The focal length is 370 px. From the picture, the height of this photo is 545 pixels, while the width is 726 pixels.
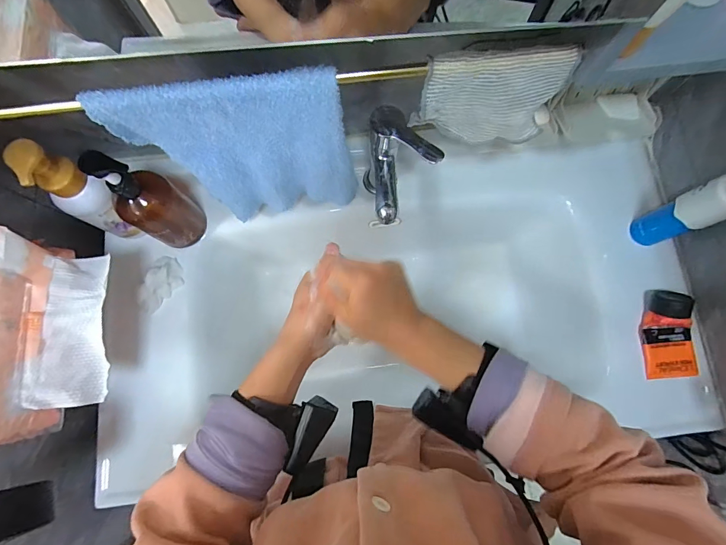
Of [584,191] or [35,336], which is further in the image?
[584,191]

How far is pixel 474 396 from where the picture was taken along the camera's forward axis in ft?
1.060

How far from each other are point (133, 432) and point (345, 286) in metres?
0.433

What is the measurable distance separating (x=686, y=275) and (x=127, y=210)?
832 mm

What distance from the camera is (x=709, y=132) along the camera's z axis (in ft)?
1.680

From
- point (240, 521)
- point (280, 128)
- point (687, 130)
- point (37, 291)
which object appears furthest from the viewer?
point (687, 130)

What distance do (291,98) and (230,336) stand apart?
0.430 meters

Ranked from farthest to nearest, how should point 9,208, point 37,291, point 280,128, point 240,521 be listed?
point 9,208 > point 37,291 > point 280,128 > point 240,521

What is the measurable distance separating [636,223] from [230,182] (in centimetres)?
61.6

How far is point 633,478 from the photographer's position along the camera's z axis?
262mm

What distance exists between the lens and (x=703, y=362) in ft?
1.805

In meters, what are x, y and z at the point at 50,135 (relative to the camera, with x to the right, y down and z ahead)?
(-0.416, -0.182, 0.489)

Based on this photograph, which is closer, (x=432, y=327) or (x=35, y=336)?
(x=432, y=327)

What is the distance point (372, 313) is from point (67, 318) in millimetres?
338

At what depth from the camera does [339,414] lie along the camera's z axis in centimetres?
68.3

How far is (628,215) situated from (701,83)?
0.643 ft

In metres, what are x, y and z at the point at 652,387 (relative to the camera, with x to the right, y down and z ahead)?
(0.431, 0.170, 0.545)

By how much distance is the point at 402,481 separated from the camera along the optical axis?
291 millimetres

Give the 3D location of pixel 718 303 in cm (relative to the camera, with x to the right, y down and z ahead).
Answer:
(52.6, 4.5, 54.3)

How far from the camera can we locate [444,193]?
621 millimetres

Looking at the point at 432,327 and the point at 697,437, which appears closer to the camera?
the point at 432,327

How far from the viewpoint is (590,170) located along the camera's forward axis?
0.598 meters

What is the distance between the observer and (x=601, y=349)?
580 mm
